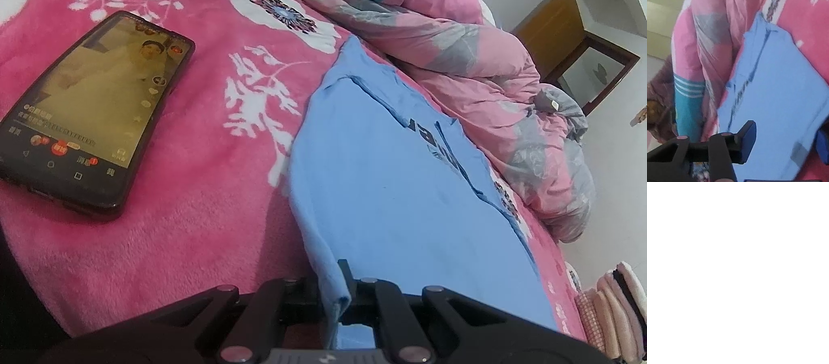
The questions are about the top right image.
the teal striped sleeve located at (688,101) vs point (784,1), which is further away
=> The teal striped sleeve located at (688,101).
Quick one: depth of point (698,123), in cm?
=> Approx. 101.3 cm.
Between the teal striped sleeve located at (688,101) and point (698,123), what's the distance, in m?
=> Approx. 0.153 m.
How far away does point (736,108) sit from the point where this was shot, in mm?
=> Approx. 531 mm.
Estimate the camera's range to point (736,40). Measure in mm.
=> Approx. 819 mm.
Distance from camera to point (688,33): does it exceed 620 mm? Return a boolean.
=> True
